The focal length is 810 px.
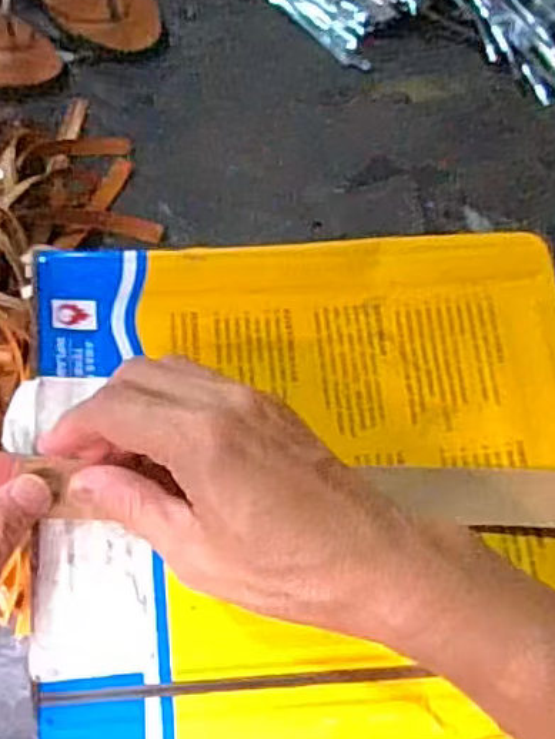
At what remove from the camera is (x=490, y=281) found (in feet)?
1.338

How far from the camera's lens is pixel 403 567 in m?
0.285

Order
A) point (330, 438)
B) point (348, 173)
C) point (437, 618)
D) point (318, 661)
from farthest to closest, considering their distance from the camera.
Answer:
1. point (348, 173)
2. point (330, 438)
3. point (318, 661)
4. point (437, 618)

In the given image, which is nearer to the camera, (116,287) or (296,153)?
(116,287)

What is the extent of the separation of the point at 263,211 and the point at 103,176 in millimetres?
146

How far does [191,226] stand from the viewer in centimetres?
71.1

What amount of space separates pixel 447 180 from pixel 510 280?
0.400m

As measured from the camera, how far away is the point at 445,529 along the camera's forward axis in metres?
0.306

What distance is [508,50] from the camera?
817 mm

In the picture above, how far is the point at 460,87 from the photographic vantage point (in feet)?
2.658

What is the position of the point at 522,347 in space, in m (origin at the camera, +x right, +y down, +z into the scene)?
(0.114, -0.010, 0.396)

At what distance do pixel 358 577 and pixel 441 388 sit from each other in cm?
13.5

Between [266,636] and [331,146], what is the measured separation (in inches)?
21.55

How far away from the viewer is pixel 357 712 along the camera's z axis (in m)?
0.329

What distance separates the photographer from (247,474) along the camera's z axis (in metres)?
0.282

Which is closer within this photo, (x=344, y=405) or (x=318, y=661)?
(x=318, y=661)

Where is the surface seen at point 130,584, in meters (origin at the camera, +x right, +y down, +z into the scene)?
(-0.062, 0.090, 0.334)

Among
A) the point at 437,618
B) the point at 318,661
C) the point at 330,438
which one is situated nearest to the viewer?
the point at 437,618

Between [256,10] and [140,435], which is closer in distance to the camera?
[140,435]

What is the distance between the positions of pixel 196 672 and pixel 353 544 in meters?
0.095

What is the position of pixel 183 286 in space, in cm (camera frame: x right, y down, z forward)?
(-4.6, -4.0, 38.9)

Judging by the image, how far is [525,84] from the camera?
32.28 inches
